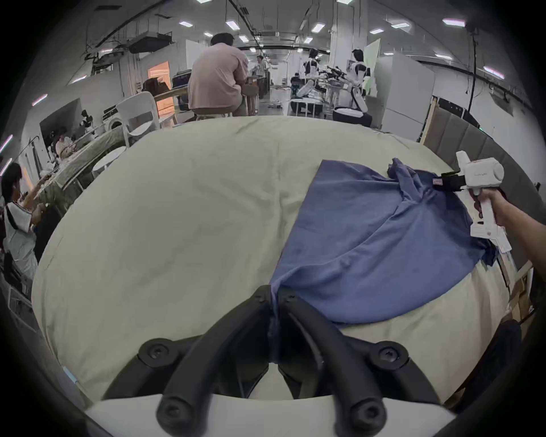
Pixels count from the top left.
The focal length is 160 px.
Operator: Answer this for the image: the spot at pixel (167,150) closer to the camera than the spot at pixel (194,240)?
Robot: No
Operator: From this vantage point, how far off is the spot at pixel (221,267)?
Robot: 194 millimetres
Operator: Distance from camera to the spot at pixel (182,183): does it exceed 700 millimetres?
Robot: No
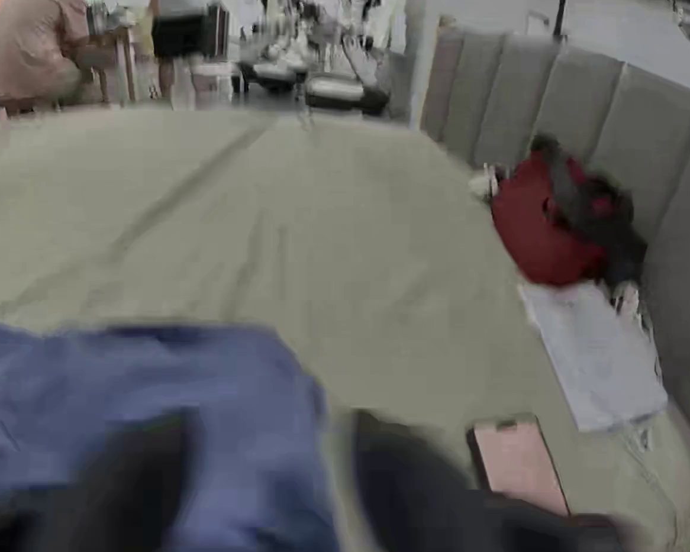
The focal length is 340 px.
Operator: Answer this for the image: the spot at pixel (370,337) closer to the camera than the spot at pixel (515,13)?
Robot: Yes
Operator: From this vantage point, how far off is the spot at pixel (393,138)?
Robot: 849 millimetres
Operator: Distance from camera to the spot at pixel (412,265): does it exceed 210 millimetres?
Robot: Yes
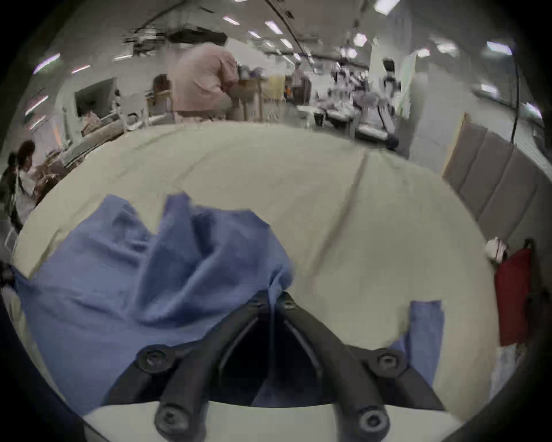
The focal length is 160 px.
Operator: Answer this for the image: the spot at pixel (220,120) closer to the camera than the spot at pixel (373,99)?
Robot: Yes
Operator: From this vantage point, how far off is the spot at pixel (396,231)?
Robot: 223 millimetres
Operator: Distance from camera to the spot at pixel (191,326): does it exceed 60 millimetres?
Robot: Yes
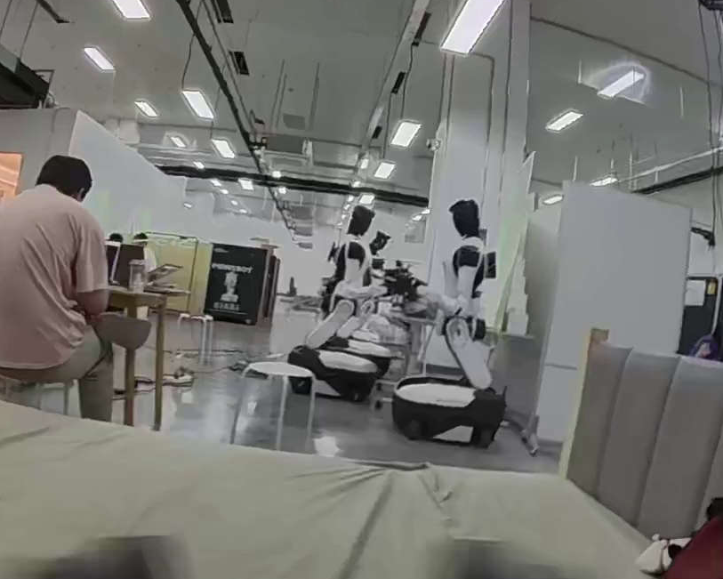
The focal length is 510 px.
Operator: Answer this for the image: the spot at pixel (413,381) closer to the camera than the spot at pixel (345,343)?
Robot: Yes
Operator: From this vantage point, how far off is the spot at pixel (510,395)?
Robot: 3781 millimetres
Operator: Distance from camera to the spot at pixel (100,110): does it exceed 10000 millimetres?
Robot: No
